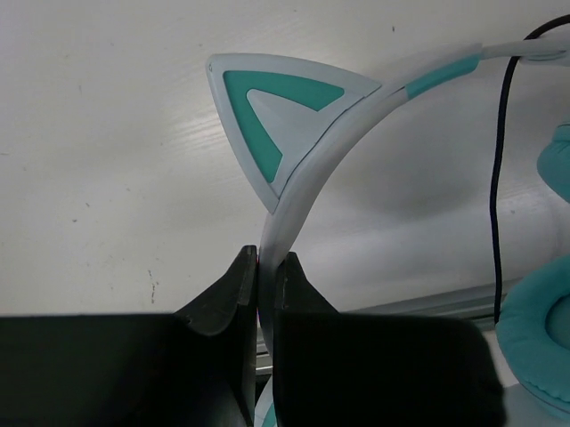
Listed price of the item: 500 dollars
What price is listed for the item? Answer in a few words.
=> 500 dollars
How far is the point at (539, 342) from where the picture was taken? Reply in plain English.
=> Looking through the camera, the point at (539, 342) is about 15.7 centimetres away.
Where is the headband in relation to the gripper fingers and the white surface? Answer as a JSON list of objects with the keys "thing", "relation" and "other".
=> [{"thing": "headband", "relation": "between", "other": "gripper fingers"}, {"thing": "headband", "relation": "above", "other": "white surface"}]
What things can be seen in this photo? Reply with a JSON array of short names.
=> ["headphones with a cat ear", "black cable", "white surface", "black gripper fingers"]
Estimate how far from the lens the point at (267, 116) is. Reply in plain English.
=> The point at (267, 116) is at a depth of 11.1 centimetres.
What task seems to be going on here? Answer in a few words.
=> Gripping a pair of headphones
